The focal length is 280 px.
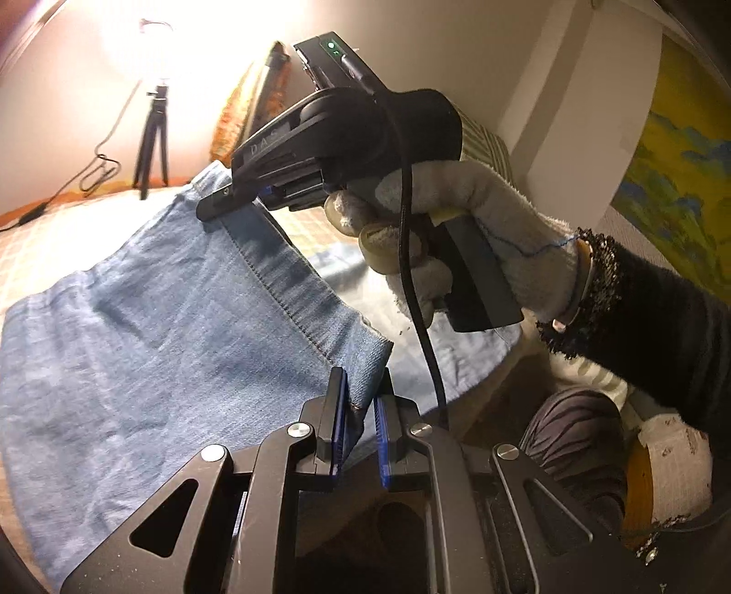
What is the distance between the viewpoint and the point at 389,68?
0.455 m

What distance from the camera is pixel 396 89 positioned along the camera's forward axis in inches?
19.91
